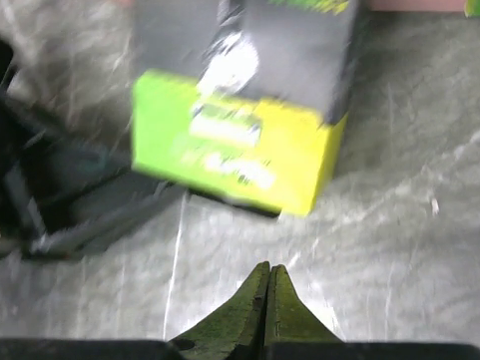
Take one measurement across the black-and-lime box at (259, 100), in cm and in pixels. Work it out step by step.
Real span ≈ 10.1 cm
Edge pixels: (133, 99), (347, 101)
Apparent span = √((347 - 133)² + (101 - 99)²) = 214 px
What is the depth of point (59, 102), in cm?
28.0
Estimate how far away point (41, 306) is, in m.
0.308
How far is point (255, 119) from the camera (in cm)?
17.3
